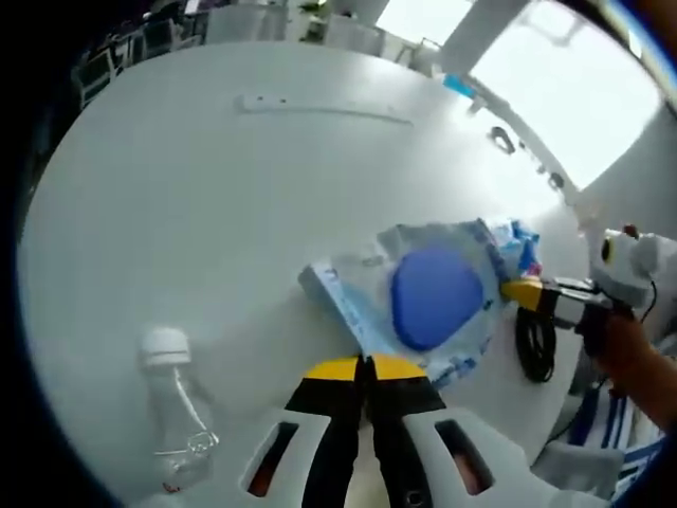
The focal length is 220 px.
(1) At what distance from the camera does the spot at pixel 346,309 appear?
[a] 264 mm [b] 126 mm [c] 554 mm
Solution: b
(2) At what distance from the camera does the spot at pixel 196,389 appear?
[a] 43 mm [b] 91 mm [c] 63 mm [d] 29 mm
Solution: b
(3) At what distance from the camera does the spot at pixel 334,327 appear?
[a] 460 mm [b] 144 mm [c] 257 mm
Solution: b
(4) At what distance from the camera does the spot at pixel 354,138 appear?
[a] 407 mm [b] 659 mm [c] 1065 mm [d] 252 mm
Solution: d
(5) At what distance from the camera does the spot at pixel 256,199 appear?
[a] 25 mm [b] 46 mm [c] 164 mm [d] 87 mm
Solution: c
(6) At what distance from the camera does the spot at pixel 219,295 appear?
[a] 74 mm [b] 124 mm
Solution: b
